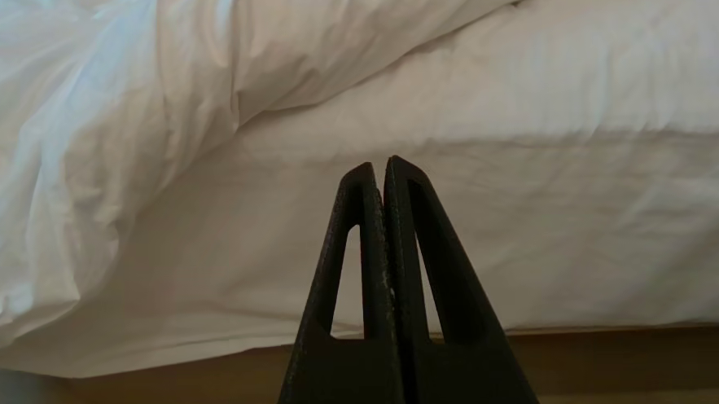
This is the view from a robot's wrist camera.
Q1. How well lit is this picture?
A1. It is fairly dim, especially toward the bottom, with somewhat brighter light on the bedding at the upper left.

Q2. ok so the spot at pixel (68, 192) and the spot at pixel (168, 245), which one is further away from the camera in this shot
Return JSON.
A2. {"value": "spot at pixel (168, 245)"}

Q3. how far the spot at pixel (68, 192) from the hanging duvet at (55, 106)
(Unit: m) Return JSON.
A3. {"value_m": 0.061}

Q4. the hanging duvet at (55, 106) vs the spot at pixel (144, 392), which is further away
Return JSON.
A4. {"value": "spot at pixel (144, 392)"}

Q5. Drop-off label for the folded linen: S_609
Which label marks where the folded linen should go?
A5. The folded linen should go to S_609.

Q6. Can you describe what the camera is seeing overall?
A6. The camera looks at the side of a bed with white bedding, with a bunched, wrinkled cover on the left and a smoother sheet on the right. A pair of dark gripper fingers points in from the bottom of the view. A strip of brownish surface shows along the lower edge.

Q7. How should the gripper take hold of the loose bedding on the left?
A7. Pinch a fold of the fabric gently and lift it slowly so it doesn't snag or drag other bedding along.

